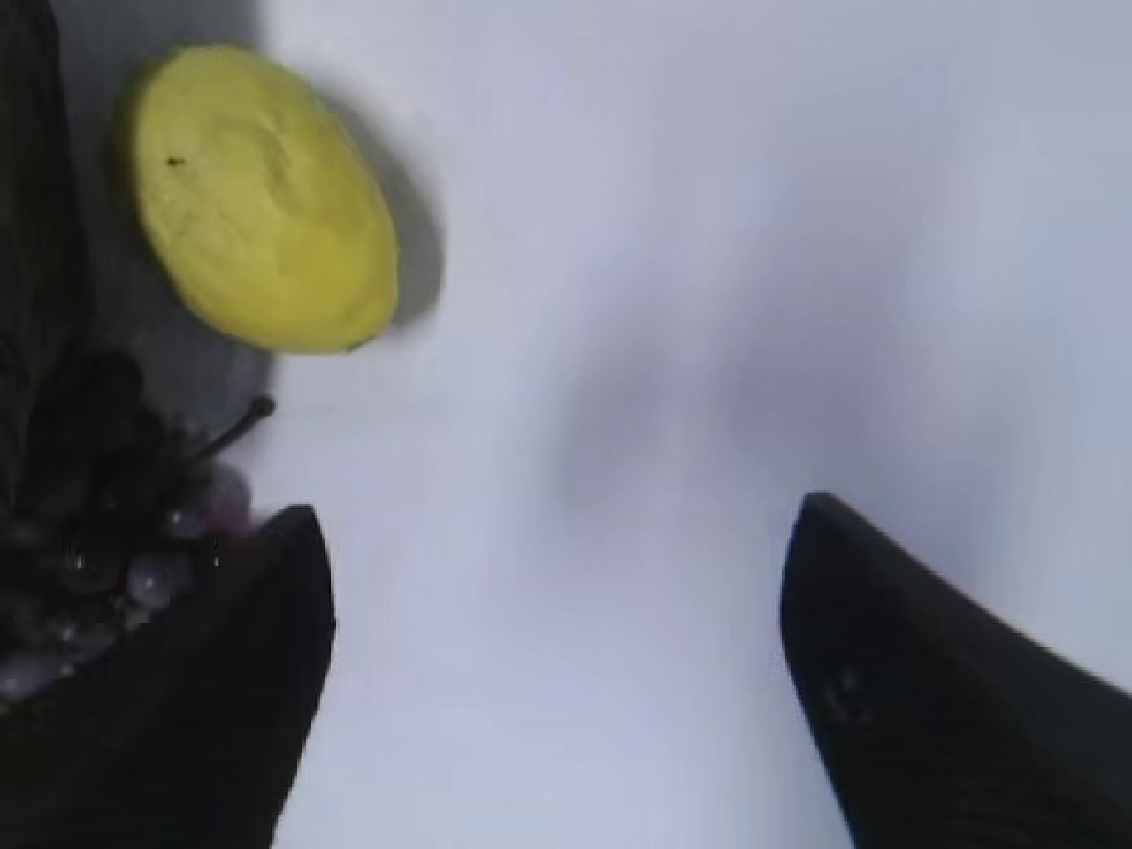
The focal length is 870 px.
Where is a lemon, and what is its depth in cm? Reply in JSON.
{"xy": [262, 198], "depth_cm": 19.5}
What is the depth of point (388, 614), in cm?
29.2
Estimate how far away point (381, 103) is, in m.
0.245
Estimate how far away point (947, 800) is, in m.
0.077
